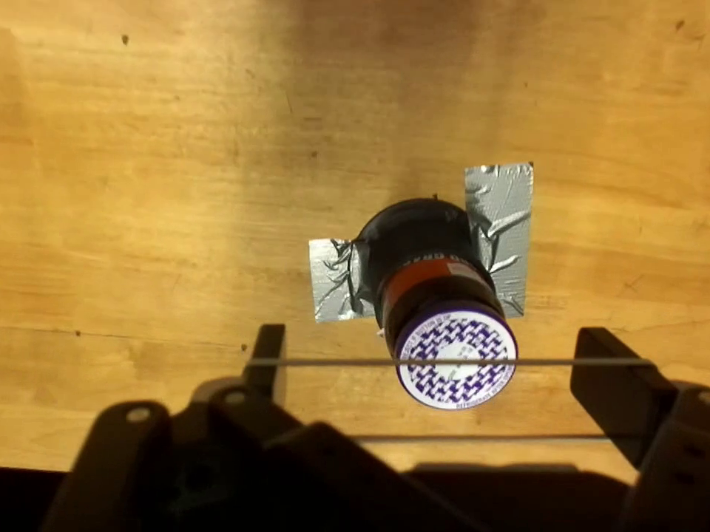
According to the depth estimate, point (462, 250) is 36.0 cm from the camera.
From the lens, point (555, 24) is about 35.7 cm away.
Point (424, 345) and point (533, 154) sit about 18.1 cm from each other.
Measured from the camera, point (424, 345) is 28.9 cm away.
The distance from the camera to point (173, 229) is 39.8 cm.
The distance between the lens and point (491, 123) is 38.0 cm.
